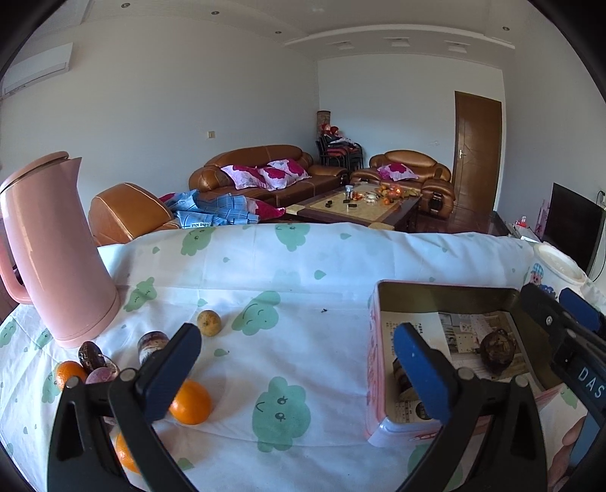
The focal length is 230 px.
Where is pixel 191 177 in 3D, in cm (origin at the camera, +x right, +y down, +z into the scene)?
(-120.9, -93.6, 236.3)

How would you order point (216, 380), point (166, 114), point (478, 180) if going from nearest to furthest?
point (216, 380)
point (166, 114)
point (478, 180)

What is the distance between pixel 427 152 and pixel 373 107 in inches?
50.00

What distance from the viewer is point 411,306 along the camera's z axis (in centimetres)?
23.3

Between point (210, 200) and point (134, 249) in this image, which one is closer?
point (134, 249)

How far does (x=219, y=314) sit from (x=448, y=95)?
179.13 inches

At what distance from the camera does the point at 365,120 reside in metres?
3.60

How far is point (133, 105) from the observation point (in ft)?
4.94

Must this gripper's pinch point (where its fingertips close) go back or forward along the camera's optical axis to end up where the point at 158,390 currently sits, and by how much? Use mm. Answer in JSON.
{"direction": "back", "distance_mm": 70}

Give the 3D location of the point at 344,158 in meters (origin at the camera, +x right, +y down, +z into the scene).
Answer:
(0.808, -1.687, 3.594)

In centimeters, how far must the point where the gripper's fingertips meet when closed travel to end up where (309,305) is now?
13.4

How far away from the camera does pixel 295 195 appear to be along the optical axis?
241.8 cm

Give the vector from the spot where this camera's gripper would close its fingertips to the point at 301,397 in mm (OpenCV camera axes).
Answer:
(4, 77, 33)

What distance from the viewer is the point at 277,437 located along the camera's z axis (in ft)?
0.43

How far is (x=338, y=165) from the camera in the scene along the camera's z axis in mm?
3722

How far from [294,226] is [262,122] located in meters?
3.37

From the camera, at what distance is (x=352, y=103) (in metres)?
3.56

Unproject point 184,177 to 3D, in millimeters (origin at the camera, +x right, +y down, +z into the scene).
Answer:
(-1282, -928, 2315)

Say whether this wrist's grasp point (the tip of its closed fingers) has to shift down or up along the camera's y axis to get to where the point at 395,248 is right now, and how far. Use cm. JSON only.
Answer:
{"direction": "up", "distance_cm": 4.8}

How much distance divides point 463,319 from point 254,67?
376.5cm

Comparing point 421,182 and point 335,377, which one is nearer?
point 335,377

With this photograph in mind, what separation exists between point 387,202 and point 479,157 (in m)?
2.95

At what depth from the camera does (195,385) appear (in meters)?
0.15

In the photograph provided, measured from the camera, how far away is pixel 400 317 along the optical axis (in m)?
0.23

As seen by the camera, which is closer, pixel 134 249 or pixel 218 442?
pixel 218 442

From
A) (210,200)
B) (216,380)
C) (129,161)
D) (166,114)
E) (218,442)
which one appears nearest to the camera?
(218,442)

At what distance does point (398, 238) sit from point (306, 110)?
431.2cm
